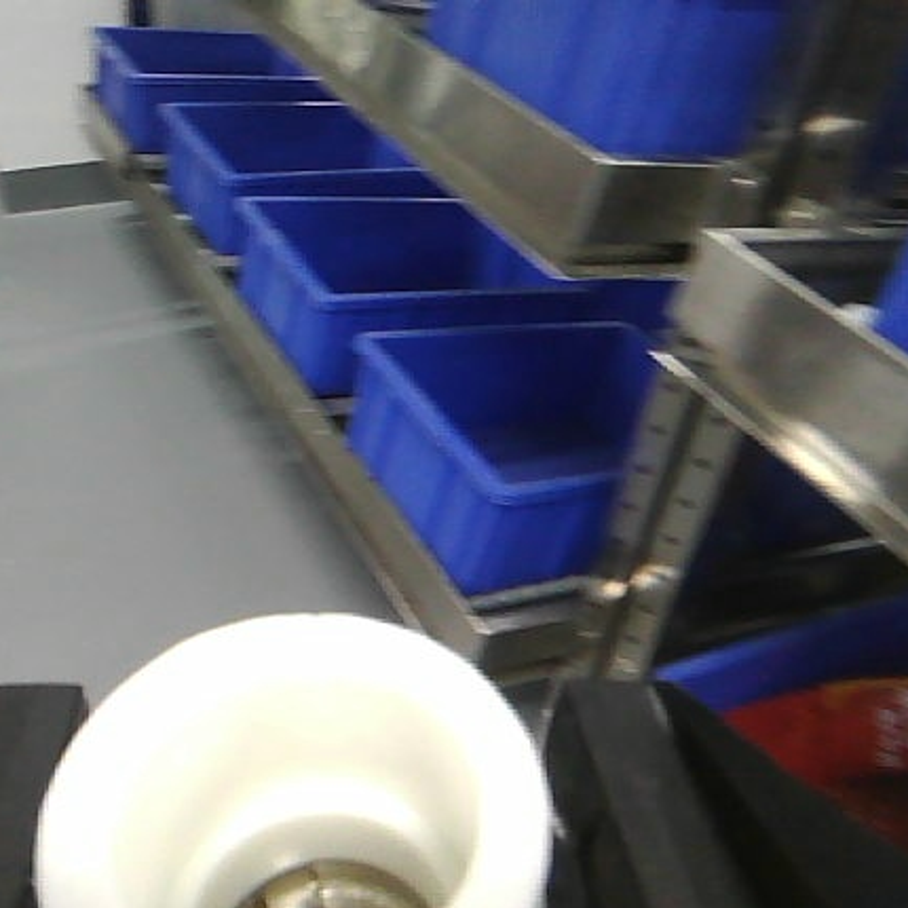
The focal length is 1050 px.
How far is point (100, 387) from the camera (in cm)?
207.6
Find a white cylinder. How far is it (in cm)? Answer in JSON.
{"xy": [279, 744], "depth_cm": 11.4}
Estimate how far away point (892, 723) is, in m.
1.033
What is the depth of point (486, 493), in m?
1.124
